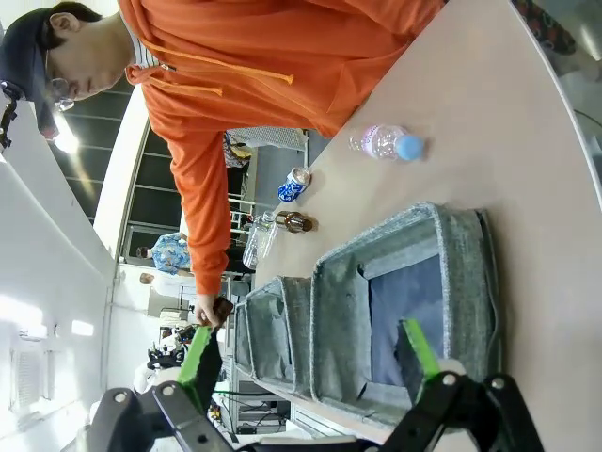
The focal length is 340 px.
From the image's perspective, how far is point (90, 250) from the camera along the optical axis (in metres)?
4.148

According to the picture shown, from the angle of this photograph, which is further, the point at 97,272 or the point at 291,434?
the point at 97,272

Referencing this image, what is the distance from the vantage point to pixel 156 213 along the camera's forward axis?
19.719ft

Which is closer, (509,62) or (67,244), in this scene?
(509,62)

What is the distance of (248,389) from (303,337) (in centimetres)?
197.6

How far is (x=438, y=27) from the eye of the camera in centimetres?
40.5

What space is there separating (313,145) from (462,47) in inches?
121.08

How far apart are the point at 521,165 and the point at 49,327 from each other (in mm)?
3891

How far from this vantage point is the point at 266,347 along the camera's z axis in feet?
2.712

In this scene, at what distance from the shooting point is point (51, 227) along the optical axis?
276.2 centimetres

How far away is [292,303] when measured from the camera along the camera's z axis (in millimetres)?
590

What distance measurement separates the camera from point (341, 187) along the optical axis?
673 mm

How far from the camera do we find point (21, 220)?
82.97 inches

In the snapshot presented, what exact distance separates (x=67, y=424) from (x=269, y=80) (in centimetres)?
438.1

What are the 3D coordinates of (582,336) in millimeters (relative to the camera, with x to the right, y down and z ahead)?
(230, 86, 196)

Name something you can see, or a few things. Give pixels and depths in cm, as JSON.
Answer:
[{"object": "Can basket", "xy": [339, 311], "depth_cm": 52.7}, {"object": "blue can", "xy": [294, 185], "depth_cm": 87.0}]

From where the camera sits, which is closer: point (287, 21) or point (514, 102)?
point (514, 102)

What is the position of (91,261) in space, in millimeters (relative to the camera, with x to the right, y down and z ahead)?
(-2994, 426, 4182)
